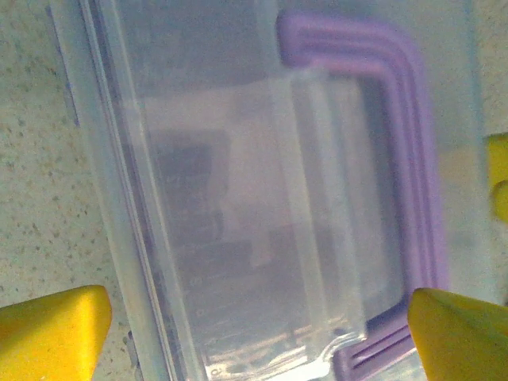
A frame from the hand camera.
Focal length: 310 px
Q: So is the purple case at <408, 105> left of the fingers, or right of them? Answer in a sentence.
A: The side of the gripper that the purple case at <408, 105> is on is the right.
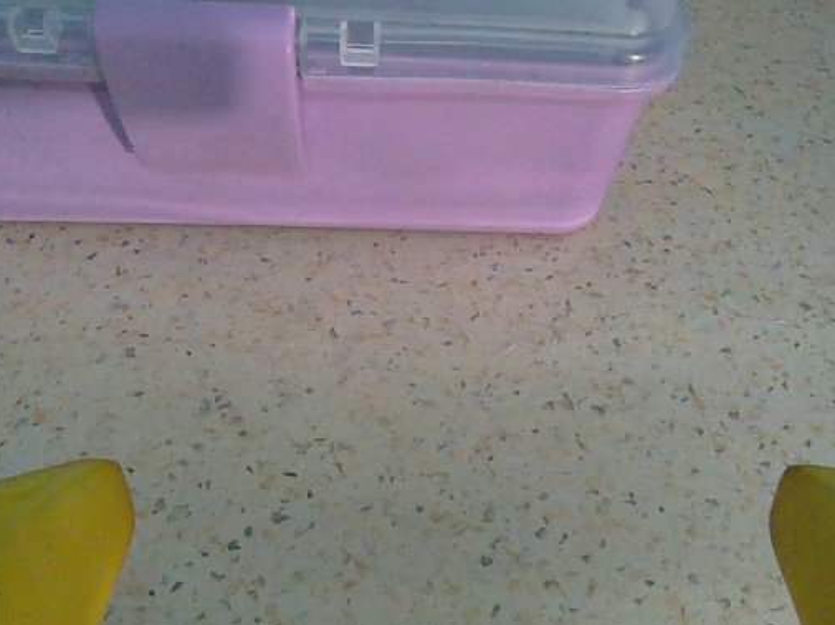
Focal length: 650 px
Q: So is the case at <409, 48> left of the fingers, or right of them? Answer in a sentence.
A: The side of the gripper that the case at <409, 48> is on is the left.
